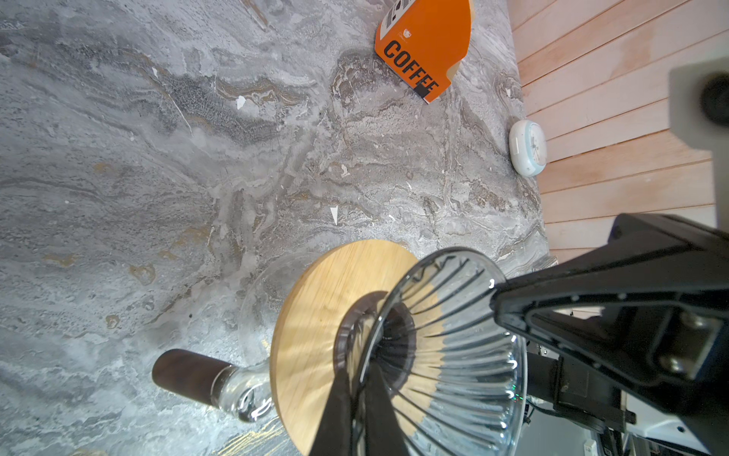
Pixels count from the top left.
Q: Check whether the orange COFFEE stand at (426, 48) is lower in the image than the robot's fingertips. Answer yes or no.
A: No.
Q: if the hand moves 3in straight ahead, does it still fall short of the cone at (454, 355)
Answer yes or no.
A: No.
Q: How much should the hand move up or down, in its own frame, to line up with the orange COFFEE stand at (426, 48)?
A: You'd move 13.9cm up.
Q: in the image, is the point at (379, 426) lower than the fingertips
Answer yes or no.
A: Yes.
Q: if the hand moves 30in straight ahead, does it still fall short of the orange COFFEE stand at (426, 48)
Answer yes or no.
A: No.
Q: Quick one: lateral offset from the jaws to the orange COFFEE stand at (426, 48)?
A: 9.0cm right, roughly.
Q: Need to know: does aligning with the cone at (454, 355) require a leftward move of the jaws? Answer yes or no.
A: No.
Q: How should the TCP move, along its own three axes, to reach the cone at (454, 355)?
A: It's 5.8cm right, 3.7cm down and 4.1cm forward in the gripper's frame.
